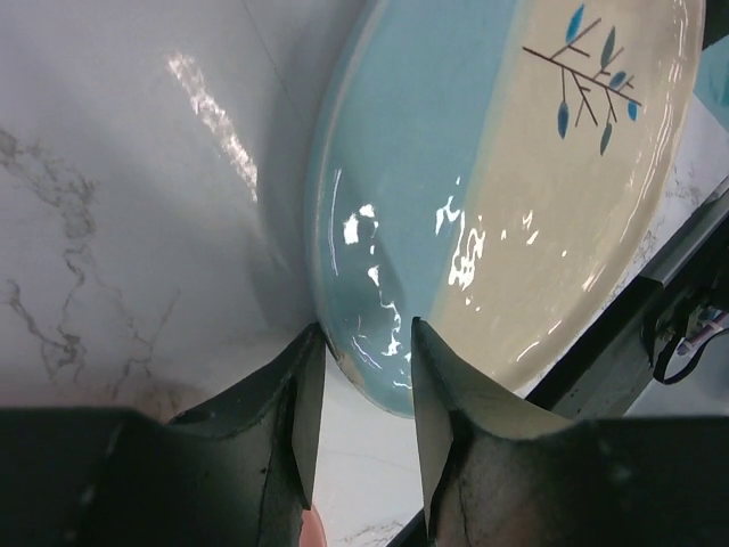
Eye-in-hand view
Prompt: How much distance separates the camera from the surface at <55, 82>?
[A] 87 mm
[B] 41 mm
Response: [A]

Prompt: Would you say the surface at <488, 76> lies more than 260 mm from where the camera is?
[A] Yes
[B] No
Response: [B]

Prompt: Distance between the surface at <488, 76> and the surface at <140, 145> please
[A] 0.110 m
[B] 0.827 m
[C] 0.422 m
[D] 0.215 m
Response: [A]

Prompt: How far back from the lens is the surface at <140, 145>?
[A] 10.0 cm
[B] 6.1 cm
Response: [A]

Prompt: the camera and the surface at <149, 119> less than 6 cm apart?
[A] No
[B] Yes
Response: [A]

